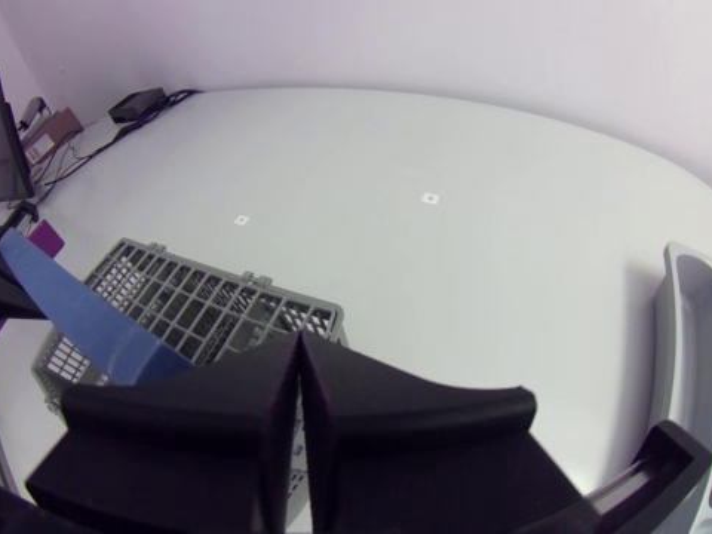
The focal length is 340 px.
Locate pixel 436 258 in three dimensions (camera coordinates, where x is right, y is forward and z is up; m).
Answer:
(0.080, 0.327, 0.007)

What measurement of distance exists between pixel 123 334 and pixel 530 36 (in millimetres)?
577

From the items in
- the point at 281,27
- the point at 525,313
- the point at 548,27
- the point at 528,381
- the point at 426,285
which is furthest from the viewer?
the point at 281,27

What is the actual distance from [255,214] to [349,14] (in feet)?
1.325

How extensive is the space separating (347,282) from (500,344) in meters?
0.155

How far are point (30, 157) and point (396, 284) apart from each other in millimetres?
2231

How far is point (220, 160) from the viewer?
0.518m

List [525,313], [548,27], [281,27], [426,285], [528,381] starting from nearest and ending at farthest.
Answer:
[528,381], [525,313], [426,285], [548,27], [281,27]

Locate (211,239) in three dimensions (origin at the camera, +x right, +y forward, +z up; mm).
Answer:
(-182, 398, 34)

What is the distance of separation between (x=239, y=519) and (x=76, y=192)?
0.914 m

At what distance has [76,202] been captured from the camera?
572mm

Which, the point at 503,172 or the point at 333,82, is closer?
the point at 503,172

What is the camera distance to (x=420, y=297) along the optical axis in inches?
12.00

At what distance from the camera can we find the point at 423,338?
0.918 ft

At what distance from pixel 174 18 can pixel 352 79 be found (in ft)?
1.725

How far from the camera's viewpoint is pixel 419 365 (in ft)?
0.873

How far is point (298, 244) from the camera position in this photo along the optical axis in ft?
1.210

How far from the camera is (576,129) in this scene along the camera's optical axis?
42.2cm

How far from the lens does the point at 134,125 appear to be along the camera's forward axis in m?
0.749

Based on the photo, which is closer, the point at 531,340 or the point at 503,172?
the point at 531,340

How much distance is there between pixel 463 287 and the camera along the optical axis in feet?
0.997

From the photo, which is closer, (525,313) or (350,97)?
(525,313)

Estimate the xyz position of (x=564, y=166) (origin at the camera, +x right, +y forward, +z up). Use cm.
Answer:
(28.5, 37.7, 12.7)
